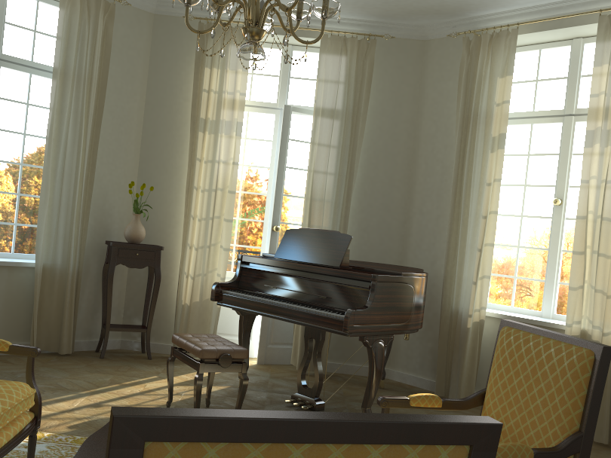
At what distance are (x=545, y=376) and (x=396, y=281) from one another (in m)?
2.17

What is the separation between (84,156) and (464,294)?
3764 mm

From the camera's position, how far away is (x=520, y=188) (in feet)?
21.1

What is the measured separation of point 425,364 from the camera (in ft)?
21.7

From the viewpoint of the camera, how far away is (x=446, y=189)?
21.7 ft

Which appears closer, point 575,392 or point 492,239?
point 575,392

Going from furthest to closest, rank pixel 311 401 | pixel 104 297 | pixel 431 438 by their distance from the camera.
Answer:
pixel 104 297 > pixel 311 401 > pixel 431 438

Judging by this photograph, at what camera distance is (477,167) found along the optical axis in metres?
6.22

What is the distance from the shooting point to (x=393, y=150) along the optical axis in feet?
22.7

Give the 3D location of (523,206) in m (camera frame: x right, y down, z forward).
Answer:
(2.05, -0.21, 6.38)

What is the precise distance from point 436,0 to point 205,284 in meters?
3.47

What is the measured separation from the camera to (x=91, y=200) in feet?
21.4

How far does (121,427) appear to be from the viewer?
959 mm

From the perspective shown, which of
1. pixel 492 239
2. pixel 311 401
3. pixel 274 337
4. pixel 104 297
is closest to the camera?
pixel 311 401

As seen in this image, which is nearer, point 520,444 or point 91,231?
point 520,444

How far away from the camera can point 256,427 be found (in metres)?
1.03

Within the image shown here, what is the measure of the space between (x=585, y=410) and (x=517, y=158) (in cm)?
432

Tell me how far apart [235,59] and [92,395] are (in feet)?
11.7

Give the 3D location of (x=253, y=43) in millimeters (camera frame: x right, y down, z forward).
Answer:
(-218, -770, 2780)

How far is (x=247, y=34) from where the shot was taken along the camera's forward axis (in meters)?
2.75

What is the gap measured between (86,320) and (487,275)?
3.88 m

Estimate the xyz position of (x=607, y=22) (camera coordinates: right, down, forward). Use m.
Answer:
(2.41, -1.65, 5.51)

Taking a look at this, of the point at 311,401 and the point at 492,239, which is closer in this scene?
the point at 311,401
